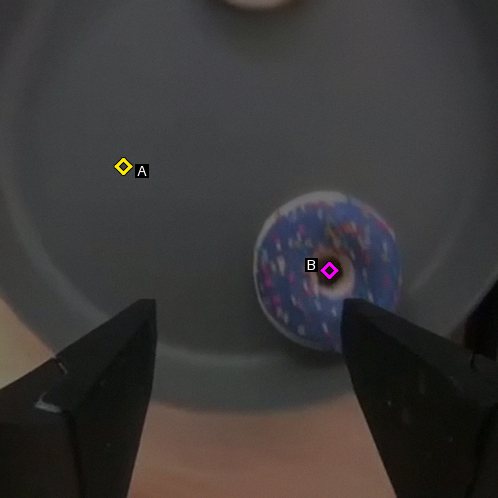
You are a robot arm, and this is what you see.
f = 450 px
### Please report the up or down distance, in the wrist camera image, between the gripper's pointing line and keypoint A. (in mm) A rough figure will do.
25 mm up

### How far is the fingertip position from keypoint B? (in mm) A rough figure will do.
49 mm

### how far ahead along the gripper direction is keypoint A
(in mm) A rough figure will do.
69 mm

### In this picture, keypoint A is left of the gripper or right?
left

